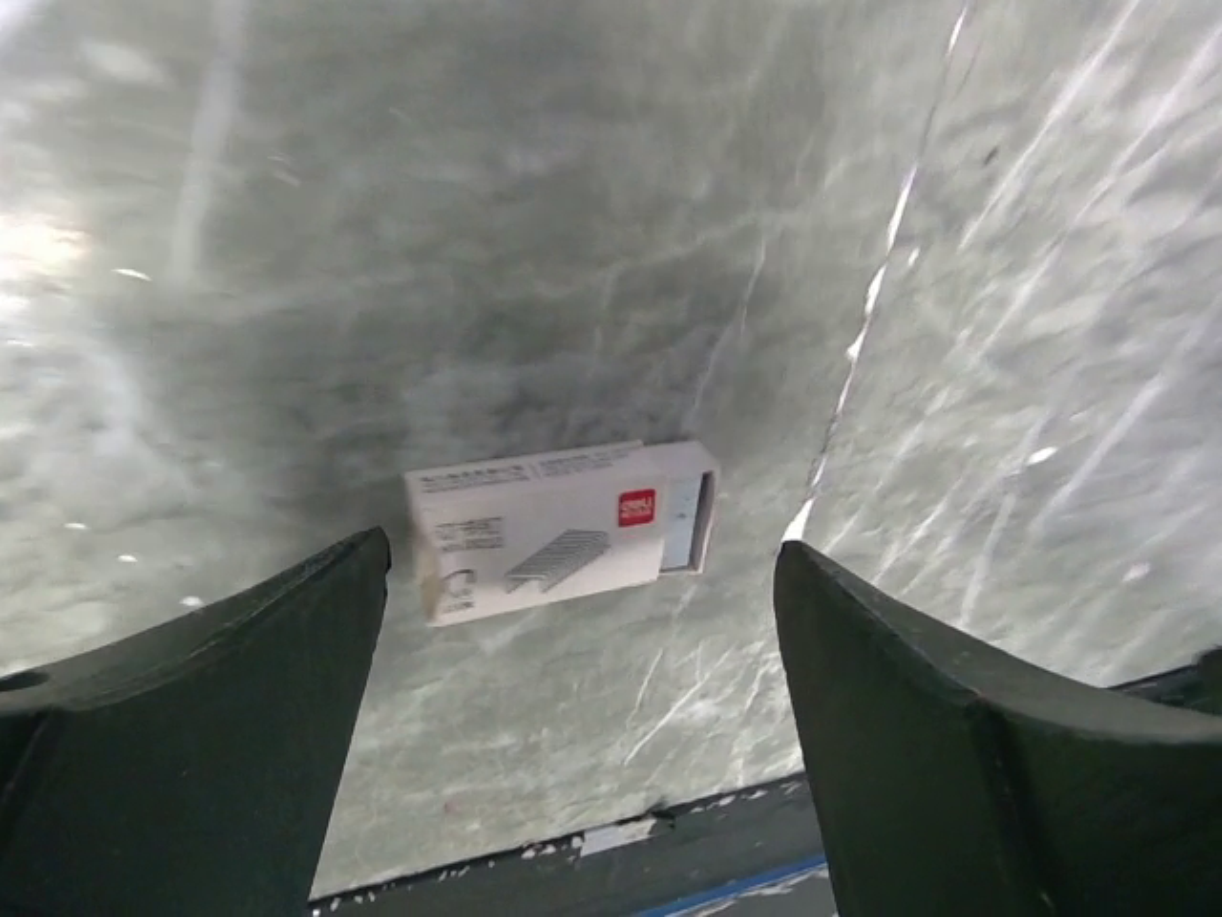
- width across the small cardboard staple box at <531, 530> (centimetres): 3
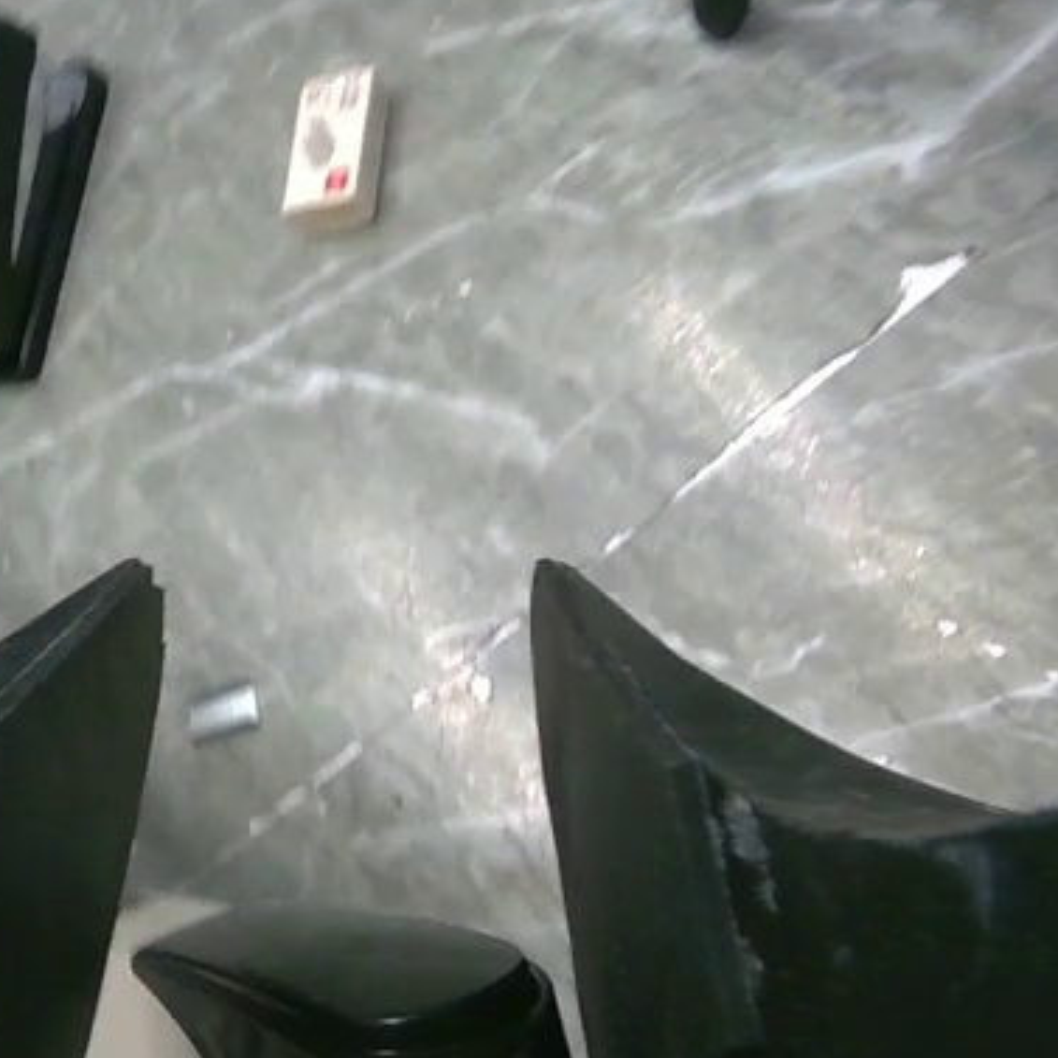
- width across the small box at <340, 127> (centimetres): 3
